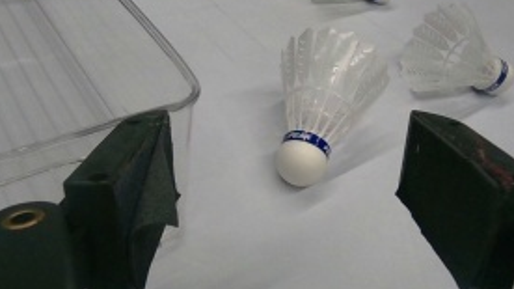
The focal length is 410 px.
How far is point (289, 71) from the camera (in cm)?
22.2
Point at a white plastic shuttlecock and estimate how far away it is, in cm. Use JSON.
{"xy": [336, 77], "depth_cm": 20.9}
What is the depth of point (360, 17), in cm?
36.1
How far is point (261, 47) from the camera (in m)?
0.297
